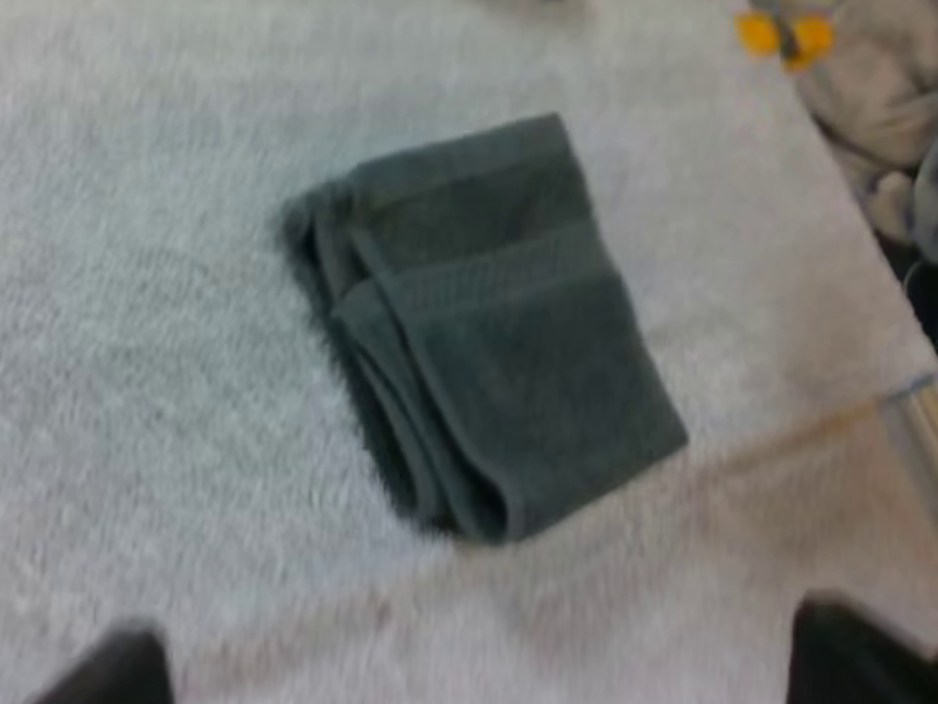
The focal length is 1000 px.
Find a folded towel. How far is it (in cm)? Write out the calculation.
Position in the image: (485, 323)
Endpoints: (414, 149), (561, 519)
Apparent size = √((561 - 414)² + (519 - 149)²) = 398 px
Physical size ≈ 15.1 cm
Depth = focal length · physical size / apparent size = 1000 · 15.1 / 398 = 37.9 cm
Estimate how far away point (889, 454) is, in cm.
53.3
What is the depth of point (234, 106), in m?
0.37
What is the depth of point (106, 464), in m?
0.29
